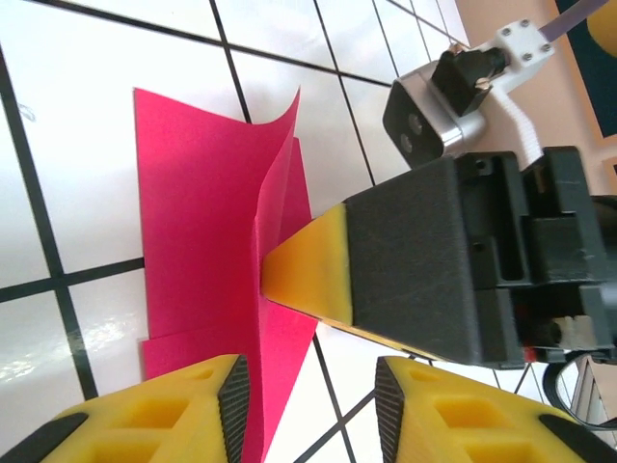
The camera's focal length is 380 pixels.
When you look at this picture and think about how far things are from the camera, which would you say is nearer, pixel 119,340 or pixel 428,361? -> Should be pixel 119,340.
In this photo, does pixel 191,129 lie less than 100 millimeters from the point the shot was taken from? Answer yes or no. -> No
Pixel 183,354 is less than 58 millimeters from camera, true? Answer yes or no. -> No
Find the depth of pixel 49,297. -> Depth: 114 millimeters.
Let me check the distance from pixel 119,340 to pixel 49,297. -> About 25 millimeters, straight-line.
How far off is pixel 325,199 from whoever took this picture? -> Pixel 325,199 sits about 223 millimeters away.
